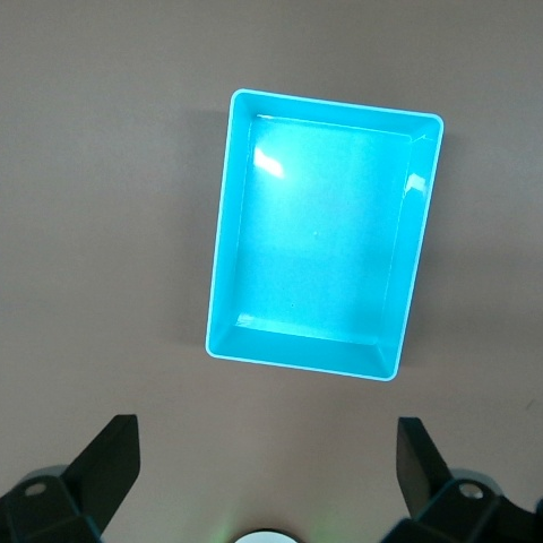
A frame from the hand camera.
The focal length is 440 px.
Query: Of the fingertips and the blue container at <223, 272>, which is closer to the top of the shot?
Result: The blue container at <223, 272> is closer to the top edge than the fingertips.
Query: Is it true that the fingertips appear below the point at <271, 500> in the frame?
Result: No.
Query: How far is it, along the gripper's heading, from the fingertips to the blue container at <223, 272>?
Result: Estimated 16.0 in.
